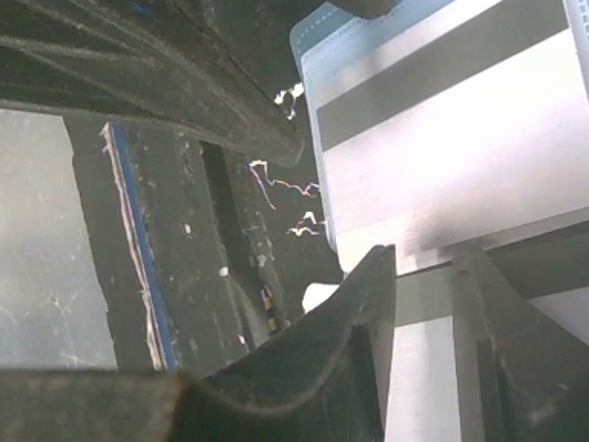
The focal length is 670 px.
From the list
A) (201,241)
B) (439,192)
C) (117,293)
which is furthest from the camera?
(117,293)

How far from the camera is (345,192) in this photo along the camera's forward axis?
0.605 ft

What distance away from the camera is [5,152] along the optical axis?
46.2 cm

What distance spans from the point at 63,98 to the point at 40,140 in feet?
0.88

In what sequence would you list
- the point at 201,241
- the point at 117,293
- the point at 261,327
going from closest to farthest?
the point at 261,327 < the point at 201,241 < the point at 117,293

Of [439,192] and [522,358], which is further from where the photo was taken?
[439,192]

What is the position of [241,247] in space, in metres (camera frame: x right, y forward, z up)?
(-0.019, 0.263, -0.010)

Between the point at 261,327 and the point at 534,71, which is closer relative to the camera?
the point at 534,71

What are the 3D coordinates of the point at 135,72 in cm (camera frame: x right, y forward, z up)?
(-3.1, 14.2, 3.0)

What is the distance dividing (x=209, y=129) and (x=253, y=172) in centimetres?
9.3

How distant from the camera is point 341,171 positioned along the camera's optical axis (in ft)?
0.61

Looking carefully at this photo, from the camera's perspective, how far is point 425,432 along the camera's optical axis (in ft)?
0.56

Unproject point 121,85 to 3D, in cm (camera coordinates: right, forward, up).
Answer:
(-3.5, 14.8, 2.9)

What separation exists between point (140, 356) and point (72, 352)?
0.309 feet

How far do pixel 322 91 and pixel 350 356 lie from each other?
4.65 inches

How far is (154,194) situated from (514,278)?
0.20 m

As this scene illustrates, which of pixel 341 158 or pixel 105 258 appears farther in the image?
pixel 105 258

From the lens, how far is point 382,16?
16.7 cm

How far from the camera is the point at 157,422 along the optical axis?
0.03 m

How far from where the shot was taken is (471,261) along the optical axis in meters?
0.12

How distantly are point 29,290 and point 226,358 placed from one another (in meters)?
0.22

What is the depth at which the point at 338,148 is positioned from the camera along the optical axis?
186mm

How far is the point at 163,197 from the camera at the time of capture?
30.3cm
